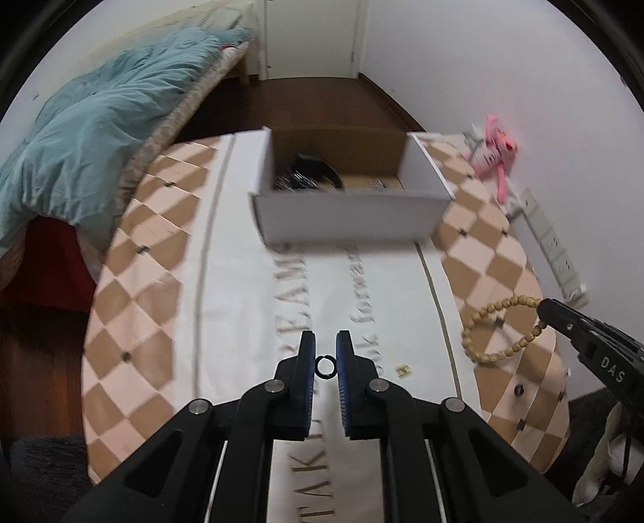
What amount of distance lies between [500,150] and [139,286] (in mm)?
1014

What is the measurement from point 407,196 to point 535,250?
79.1 cm

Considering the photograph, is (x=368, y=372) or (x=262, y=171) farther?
(x=262, y=171)

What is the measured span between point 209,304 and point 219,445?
0.167 metres

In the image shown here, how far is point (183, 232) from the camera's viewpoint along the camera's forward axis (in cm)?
25.1

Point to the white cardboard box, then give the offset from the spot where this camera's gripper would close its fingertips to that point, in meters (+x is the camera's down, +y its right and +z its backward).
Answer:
(346, 219), offset (-0.084, 0.021, -0.091)

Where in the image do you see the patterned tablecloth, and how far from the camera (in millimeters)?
[249, 305], 214 millimeters

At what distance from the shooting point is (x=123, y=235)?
0.245m

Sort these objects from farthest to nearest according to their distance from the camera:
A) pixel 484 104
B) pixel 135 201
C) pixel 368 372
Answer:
1. pixel 484 104
2. pixel 135 201
3. pixel 368 372

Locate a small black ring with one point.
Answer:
(325,366)

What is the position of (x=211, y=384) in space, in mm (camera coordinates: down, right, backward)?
(92, -93, -176)

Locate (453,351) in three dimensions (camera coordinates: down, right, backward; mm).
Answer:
(73, 122, -202)

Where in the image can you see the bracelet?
(499, 330)

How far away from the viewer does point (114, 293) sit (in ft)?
0.672

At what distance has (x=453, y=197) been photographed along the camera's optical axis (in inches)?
7.96

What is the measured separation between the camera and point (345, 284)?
23.0 centimetres

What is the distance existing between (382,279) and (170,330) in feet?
0.686

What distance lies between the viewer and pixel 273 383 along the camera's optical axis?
0.263 feet

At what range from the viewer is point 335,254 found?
0.247 m

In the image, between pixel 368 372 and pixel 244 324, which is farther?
pixel 244 324

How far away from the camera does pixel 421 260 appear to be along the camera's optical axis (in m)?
0.250
